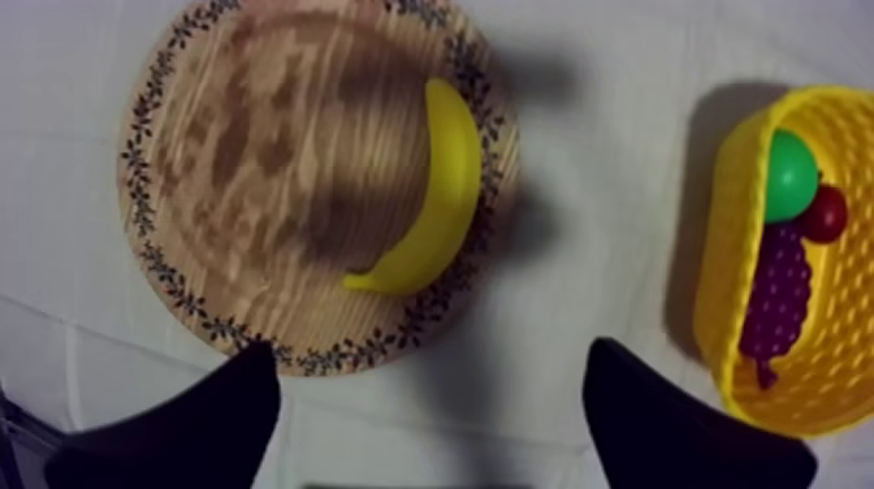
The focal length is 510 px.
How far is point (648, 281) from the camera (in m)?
0.341
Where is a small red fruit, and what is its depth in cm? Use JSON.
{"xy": [823, 217], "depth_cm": 29.1}
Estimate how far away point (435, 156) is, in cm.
29.2
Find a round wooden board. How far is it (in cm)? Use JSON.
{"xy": [275, 150], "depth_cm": 33.5}
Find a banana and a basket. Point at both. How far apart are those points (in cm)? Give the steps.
Banana: at (420, 256), depth ~ 30.2 cm
Basket: at (817, 401), depth ~ 28.3 cm
Gap across the image ~ 30.2 cm
Depth gap = 30.2 - 28.3 = 1.9 cm
Straight-line distance = sqrt(gap across the image**2 + depth gap**2) = sqrt(30.2**2 + 1.9**2) = 30.3 cm
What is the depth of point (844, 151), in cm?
29.9
